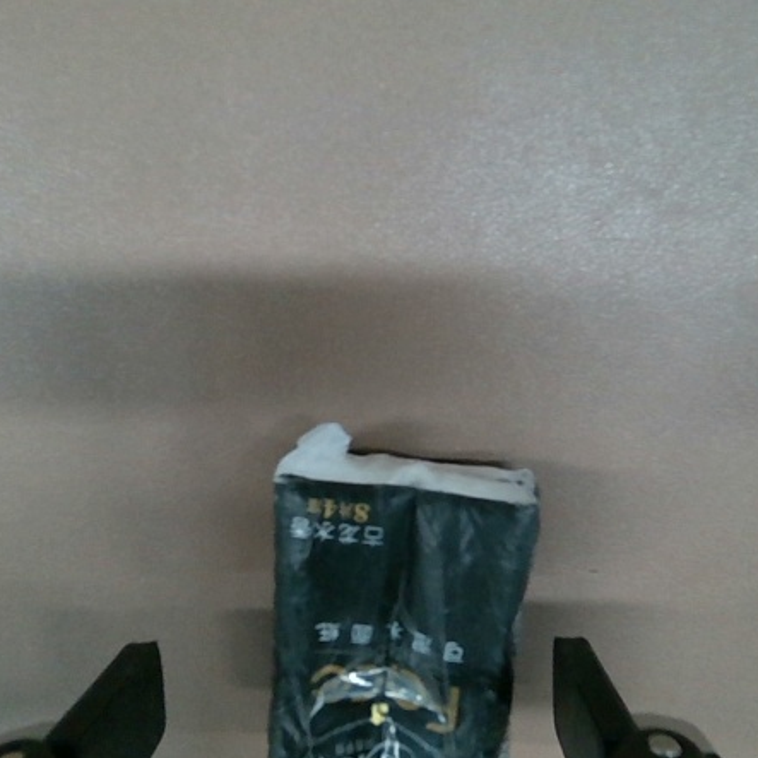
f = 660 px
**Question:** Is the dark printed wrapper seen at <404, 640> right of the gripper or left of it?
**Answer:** Right.

